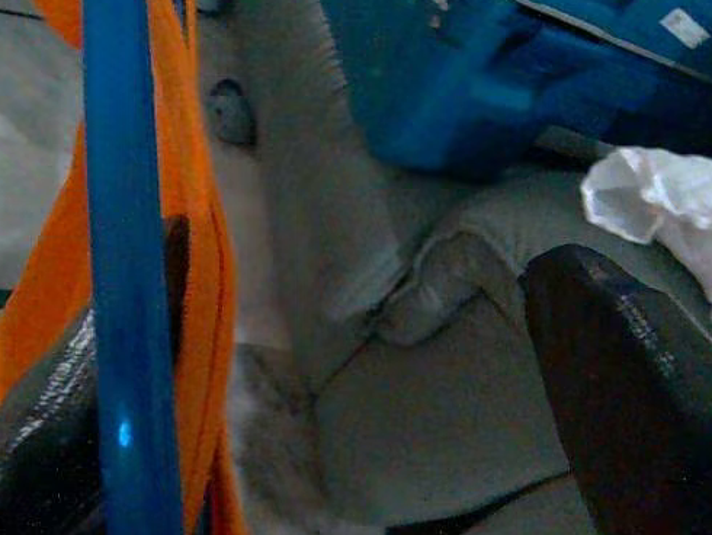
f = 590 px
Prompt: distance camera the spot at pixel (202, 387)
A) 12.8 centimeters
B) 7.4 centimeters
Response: B

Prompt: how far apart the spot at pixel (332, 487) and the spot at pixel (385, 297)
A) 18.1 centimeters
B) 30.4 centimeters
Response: B

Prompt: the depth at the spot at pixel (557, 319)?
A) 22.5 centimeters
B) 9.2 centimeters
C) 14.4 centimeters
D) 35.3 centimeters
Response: B

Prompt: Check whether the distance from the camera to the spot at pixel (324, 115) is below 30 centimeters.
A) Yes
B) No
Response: B

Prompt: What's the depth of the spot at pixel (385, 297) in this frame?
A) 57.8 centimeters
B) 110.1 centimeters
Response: A

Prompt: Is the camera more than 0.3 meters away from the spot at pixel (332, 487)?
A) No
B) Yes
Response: B

